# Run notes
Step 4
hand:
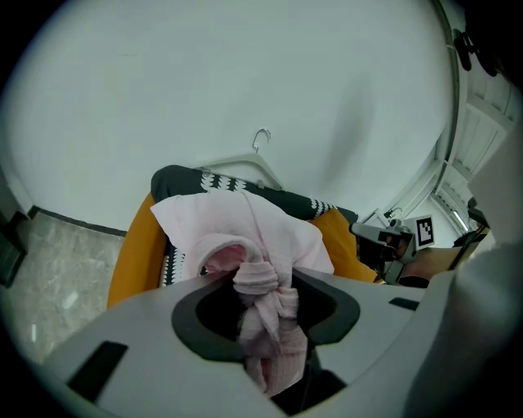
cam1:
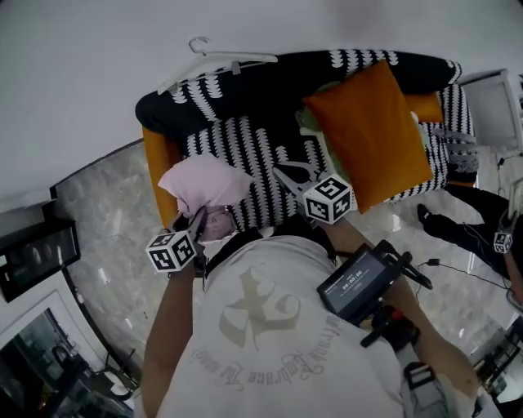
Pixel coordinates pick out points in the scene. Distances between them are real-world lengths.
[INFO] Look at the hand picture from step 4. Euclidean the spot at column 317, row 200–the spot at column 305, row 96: 573 millimetres
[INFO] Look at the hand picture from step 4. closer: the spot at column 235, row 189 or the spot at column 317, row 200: The spot at column 235, row 189
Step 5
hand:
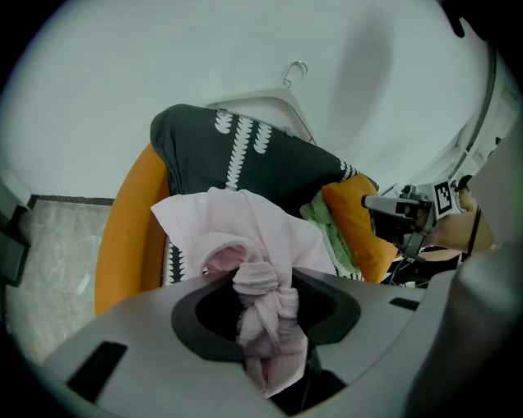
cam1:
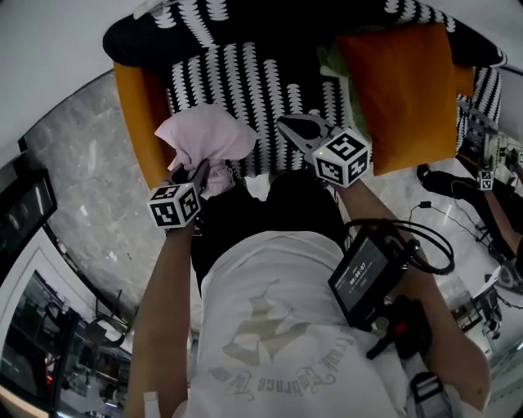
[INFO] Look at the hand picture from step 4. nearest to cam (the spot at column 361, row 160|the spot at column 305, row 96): The spot at column 305, row 96
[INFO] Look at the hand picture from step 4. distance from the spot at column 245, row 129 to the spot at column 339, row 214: 705 millimetres
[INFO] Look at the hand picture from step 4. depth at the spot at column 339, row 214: 706 millimetres
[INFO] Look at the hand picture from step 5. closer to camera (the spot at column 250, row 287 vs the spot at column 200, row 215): The spot at column 250, row 287
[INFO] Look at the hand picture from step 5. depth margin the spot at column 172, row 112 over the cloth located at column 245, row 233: 143 millimetres
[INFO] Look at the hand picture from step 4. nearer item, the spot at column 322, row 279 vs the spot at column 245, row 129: The spot at column 322, row 279
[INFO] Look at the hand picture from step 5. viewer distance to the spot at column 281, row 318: 77 millimetres
